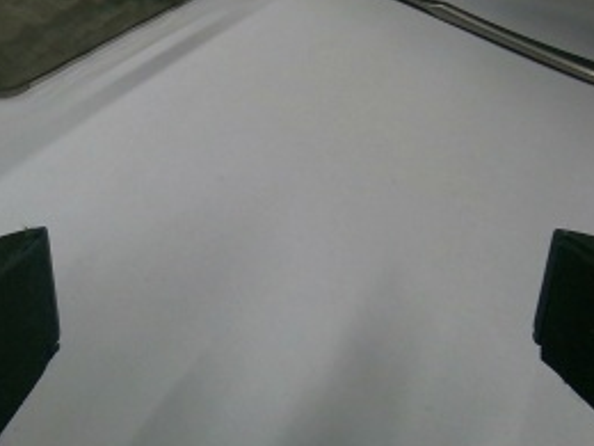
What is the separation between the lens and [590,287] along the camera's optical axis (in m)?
0.077

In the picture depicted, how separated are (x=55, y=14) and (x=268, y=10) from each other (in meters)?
0.125

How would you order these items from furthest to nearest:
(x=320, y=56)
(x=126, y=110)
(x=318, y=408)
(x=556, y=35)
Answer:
(x=556, y=35) → (x=320, y=56) → (x=126, y=110) → (x=318, y=408)

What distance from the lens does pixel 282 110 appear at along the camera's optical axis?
0.220 meters

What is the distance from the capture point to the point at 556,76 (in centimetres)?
28.8

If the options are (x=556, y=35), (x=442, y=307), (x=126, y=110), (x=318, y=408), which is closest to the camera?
(x=318, y=408)

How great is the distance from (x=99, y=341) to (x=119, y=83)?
123 mm

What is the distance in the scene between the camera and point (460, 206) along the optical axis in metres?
0.203

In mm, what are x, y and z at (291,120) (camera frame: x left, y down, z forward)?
(3, -45, 218)

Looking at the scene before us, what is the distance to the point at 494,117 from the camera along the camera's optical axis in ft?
0.816

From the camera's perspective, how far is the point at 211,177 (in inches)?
7.32

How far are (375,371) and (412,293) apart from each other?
3.3 cm

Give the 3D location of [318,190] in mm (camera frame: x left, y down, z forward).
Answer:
(-8, -12, 193)

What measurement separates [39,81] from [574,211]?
23.1 cm

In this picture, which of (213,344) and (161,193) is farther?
(161,193)

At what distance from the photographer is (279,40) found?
259mm

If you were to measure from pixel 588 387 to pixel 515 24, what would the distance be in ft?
0.988

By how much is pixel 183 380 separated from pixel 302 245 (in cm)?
6.2

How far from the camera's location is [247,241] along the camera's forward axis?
170mm

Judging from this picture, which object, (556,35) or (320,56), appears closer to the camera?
(320,56)

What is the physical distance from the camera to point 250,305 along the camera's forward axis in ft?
0.507

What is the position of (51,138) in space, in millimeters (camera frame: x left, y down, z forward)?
(95, -33, 182)

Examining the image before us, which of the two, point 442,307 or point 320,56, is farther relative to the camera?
point 320,56
